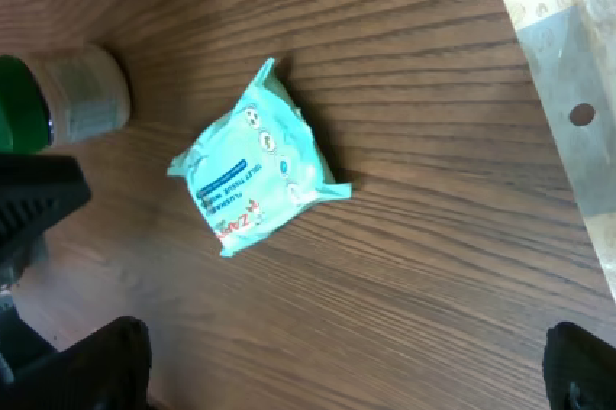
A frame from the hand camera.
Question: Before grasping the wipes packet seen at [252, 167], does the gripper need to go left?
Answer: Yes

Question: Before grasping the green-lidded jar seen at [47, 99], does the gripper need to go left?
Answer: Yes

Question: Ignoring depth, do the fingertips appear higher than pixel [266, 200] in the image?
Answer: No

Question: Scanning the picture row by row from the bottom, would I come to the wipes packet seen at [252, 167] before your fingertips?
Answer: No

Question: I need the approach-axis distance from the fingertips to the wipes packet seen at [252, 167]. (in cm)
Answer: 15.6 centimeters

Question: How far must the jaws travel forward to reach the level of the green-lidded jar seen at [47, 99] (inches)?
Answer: 8.8 inches

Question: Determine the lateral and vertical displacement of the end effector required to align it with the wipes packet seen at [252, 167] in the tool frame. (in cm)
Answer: 5.6 centimeters to the left, 3.1 centimeters down

